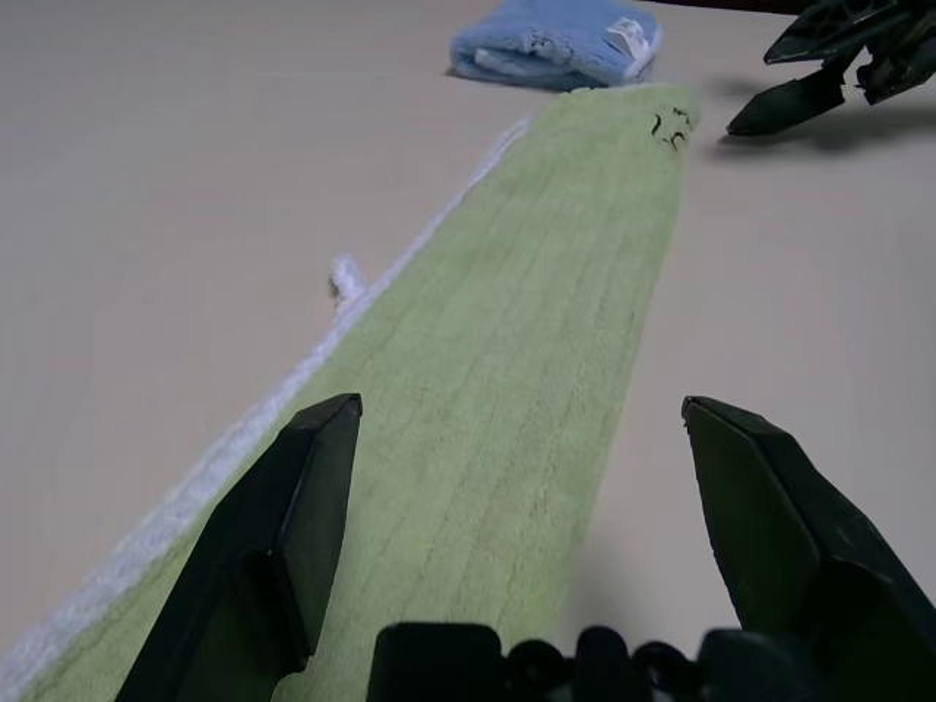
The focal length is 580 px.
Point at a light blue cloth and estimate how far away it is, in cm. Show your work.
Pixel: (547, 44)
Opposite edges: (452, 45), (658, 45)
Size in pixels = 658 − 452 = 206 px
True size ≈ 13.0 cm
Distance = focal length × true size / size in pixels = 580 × 13.0 / 206 = 36.6 cm
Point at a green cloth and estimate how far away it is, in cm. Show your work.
Pixel: (489, 361)
Opposite edges: (337, 350), (612, 434)
Size in pixels = √((612 − 337)² + (434 − 350)²) = 288 px
True size ≈ 10.2 cm
Distance = focal length × true size / size in pixels = 580 × 10.2 / 288 = 20.5 cm
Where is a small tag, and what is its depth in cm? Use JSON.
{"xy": [625, 35], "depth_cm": 32.8}
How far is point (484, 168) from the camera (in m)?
0.298
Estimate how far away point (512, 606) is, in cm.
15.1
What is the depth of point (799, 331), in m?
0.227
